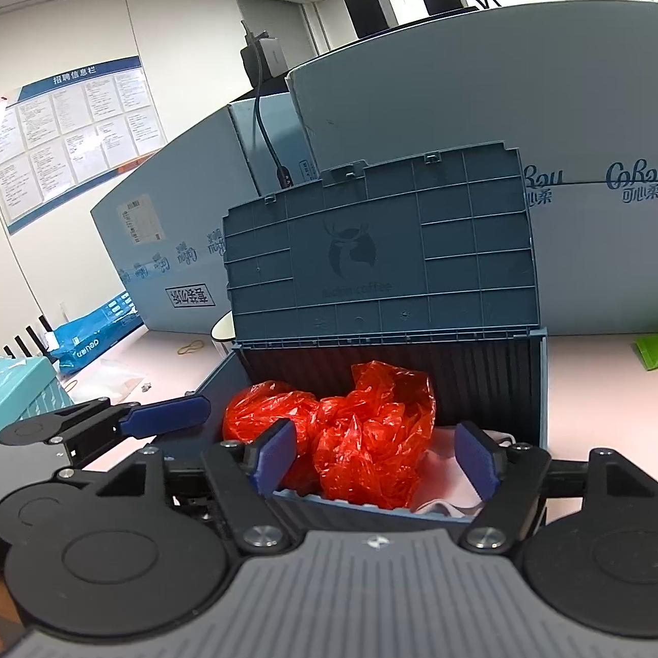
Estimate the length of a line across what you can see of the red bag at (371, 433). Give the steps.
Real size ≈ 6.6 cm
Opposite edges: (314, 419), (426, 448)
Apparent size = √((426 − 314)² + (448 − 419)²) = 116 px
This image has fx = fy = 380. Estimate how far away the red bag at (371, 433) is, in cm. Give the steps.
Depth = focal length × real size ÷ apparent size = 380 × 6.6 ÷ 116 = 21.6 cm
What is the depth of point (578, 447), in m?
0.219
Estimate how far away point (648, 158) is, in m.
0.200
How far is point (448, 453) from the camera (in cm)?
21.4
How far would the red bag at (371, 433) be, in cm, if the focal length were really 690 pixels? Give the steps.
Depth = focal length × real size ÷ apparent size = 690 × 6.6 ÷ 116 = 39.3 cm
